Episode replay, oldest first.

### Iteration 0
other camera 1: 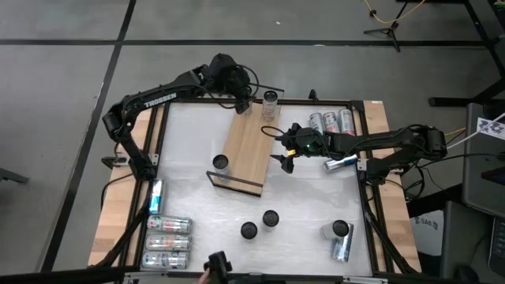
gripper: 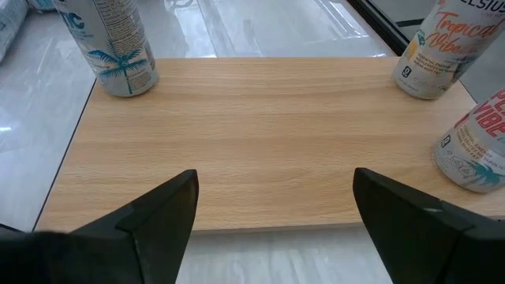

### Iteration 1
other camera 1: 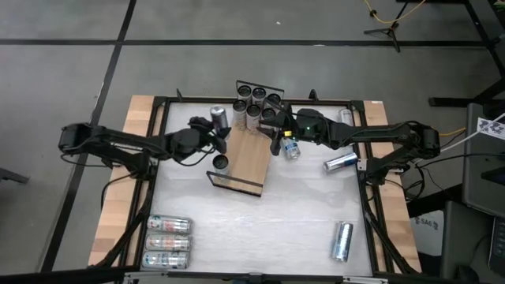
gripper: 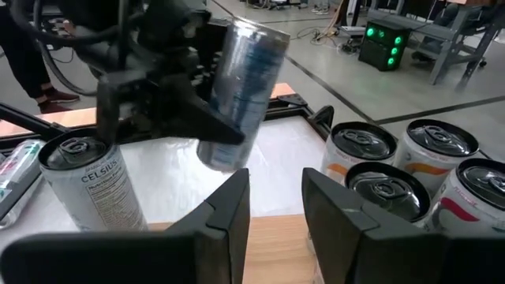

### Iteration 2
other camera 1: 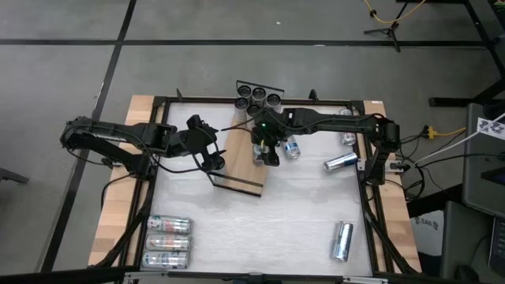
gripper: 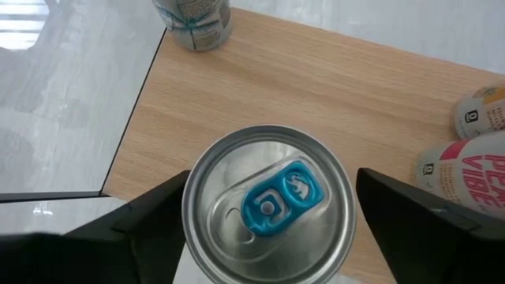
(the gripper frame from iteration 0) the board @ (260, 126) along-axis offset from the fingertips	14.3 cm.
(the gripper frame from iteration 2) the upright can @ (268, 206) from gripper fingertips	2.8 cm.
